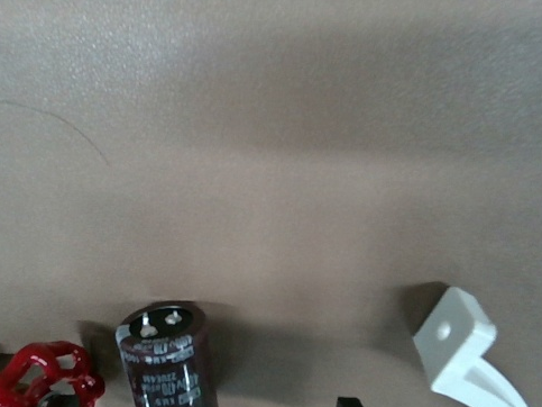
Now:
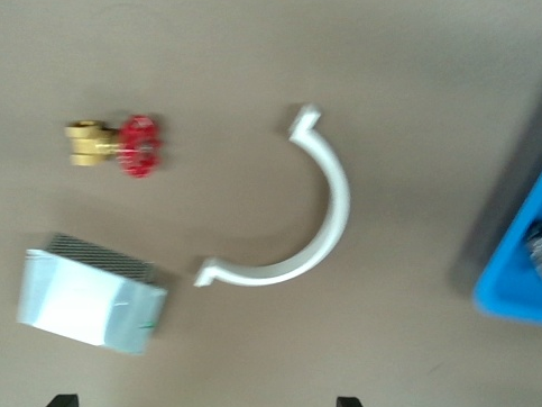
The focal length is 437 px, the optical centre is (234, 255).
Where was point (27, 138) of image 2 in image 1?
out of view
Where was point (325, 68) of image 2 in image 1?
[504, 193]
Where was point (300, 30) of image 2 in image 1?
[427, 108]
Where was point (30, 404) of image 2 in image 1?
out of view
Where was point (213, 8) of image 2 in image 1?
[189, 80]
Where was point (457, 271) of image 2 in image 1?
out of view
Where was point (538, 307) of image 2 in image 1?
out of view
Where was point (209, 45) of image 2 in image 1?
[189, 169]
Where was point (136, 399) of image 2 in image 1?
out of view
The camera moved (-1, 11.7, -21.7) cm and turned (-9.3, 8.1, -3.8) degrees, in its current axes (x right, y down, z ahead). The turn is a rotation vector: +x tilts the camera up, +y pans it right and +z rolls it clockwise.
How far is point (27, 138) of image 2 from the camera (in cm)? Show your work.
Match in image 1: out of view, so can't triangulate
Estimated depth ≈ 39.0 cm
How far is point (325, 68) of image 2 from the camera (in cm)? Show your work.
Match in image 1: (504, 193)
Lens distortion: small
Corrected for the turn = (504, 193) rotated by (9.3, -8.1, 3.8) degrees = (437, 141)
Parallax in x = 437 − 325 = 112 px
Pixels from centre = 437 − 234 = 203 px
Depth = (focal length × move right − pixels from centre × move ahead) / parallax = (437 × (-1) − 203 × (-21.7)) / 112 = (-437 − (-4405.1)) / 112 = 3968.1 / 112 = 35.4 cm
